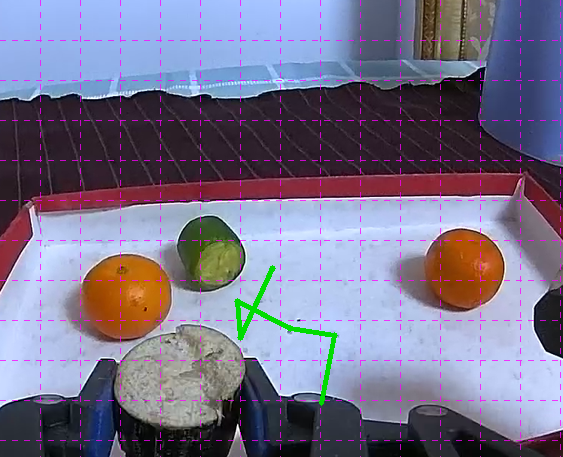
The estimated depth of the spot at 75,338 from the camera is 10.0 inches.
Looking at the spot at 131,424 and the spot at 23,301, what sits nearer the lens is the spot at 131,424.
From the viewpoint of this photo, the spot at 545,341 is 6.2 inches away.
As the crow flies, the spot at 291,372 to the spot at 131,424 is 5.2 inches.
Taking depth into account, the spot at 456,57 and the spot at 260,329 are 24.9 inches apart.
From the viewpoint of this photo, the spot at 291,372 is 9.6 inches away.
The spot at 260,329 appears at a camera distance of 10.5 inches.
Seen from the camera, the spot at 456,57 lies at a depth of 29.9 inches.
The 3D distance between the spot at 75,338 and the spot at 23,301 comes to 1.6 inches.
